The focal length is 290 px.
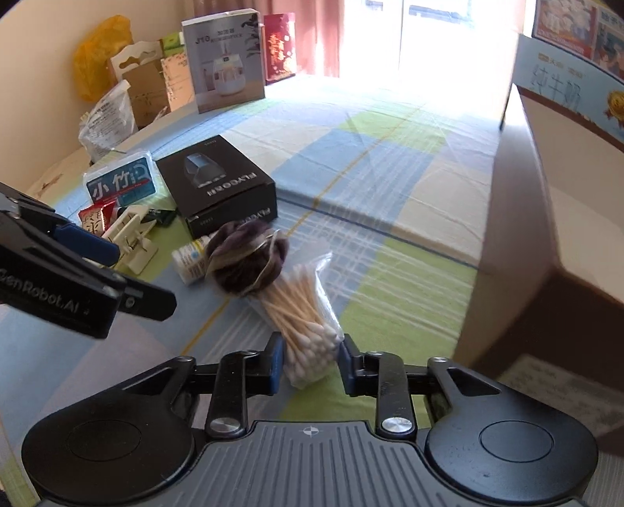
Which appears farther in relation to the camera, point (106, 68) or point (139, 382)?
point (106, 68)

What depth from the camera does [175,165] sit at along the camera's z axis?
25.8 cm

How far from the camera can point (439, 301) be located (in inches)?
7.66

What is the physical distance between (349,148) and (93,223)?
30.1 centimetres

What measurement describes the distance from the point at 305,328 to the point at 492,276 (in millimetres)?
111

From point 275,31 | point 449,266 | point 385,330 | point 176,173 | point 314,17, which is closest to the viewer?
point 385,330

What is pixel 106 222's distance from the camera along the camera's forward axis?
24.4 centimetres

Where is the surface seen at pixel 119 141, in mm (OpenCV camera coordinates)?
(-772, -462, 939)

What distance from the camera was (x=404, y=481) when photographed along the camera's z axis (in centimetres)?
3.9

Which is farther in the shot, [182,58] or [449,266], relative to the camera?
[182,58]

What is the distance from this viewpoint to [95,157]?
88.2cm

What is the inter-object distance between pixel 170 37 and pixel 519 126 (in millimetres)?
1540

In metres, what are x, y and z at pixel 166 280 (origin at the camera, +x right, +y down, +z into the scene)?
(-0.115, 0.020, 0.213)

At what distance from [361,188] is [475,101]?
56.86 inches

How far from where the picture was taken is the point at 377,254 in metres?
0.228

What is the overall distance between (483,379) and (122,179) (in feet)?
1.121

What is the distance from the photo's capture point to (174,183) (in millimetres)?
234

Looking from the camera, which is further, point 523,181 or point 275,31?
point 275,31

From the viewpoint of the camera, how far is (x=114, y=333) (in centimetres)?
17.7

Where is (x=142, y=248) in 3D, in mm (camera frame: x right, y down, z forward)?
(-146, -6, 224)

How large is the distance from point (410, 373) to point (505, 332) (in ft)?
0.144

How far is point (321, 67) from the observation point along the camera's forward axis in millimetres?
1304

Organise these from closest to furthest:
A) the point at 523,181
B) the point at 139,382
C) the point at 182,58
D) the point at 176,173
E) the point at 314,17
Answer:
the point at 139,382 → the point at 523,181 → the point at 176,173 → the point at 182,58 → the point at 314,17
